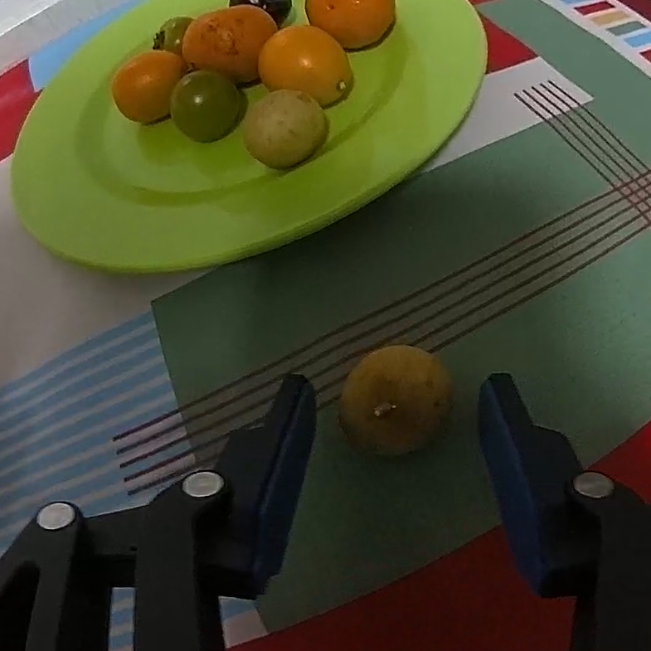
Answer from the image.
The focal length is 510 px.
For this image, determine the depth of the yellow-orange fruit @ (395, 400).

0.11 metres

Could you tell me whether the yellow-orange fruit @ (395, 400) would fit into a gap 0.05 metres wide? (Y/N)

Y

